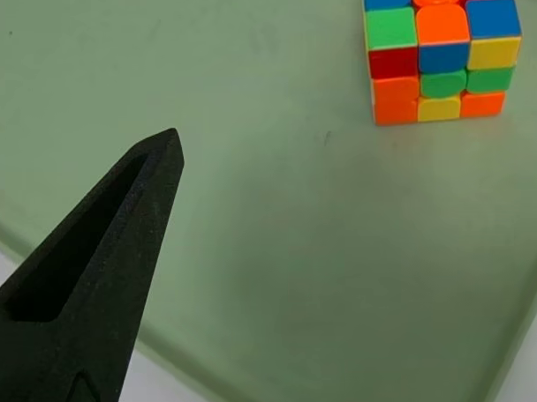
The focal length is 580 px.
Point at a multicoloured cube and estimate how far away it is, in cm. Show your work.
Position in the image: (440, 8)
Opposite edges: (365, 32), (518, 18)
Span in pixels = √((518 − 365)² + (32 − 18)²) = 154 px
Physical span ≈ 5.5 cm
Depth = focal length × physical span ÷ span in pixels = 580 × 5.5 ÷ 154 = 20.7 cm
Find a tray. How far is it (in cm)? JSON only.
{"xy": [118, 2], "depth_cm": 30.2}
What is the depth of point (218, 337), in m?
0.224
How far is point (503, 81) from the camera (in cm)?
22.6
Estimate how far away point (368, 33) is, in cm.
20.8
